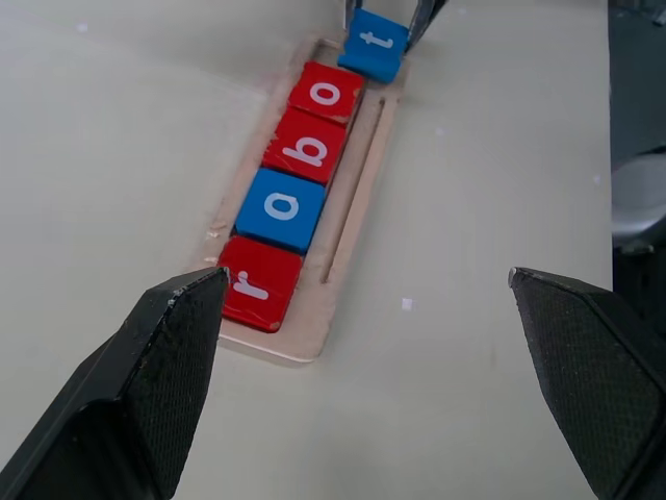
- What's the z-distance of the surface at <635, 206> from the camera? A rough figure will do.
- 14 in.
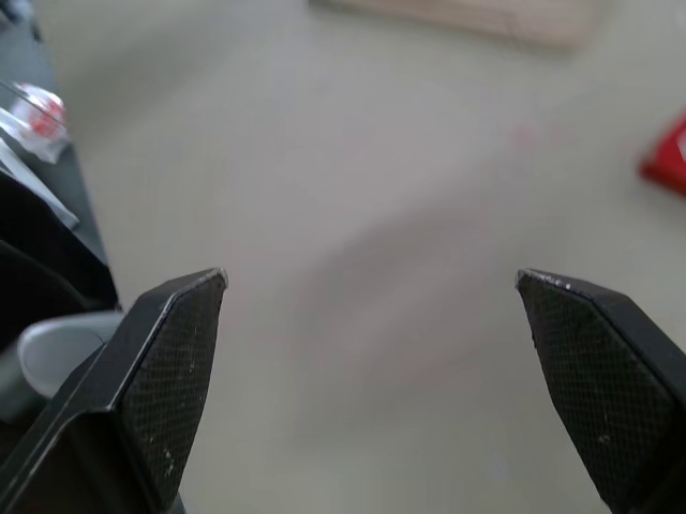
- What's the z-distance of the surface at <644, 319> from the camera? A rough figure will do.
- 3 in.
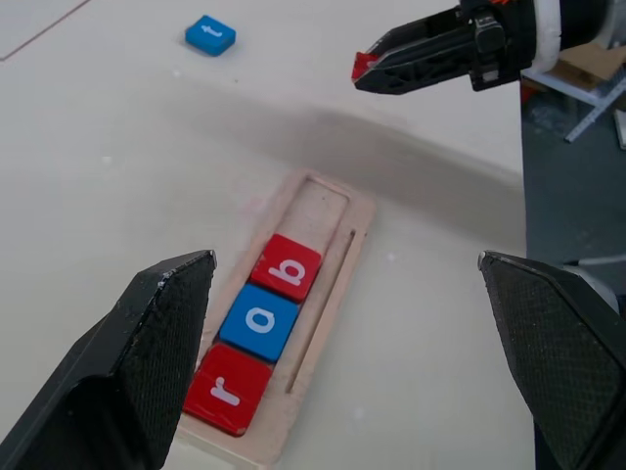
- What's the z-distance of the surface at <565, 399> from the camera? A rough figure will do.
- 3 in.
